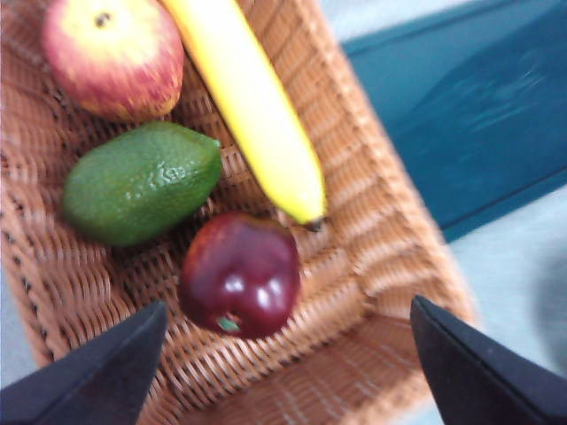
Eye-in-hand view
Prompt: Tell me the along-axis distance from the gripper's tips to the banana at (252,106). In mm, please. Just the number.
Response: 130

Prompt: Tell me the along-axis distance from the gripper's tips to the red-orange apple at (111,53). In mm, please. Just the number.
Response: 106

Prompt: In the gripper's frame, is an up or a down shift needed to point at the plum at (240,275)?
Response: down

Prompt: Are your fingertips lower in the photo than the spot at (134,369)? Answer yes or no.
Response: No

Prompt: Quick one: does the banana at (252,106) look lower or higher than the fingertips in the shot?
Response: Higher

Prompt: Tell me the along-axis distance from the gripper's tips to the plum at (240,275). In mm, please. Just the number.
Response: 62

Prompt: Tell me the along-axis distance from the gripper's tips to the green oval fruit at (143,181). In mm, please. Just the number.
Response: 85

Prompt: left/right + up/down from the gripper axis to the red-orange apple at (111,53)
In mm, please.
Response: 88 to the left / 75 up

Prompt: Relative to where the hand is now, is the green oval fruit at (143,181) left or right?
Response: left

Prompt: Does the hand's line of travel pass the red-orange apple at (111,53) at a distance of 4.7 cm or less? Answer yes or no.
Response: No

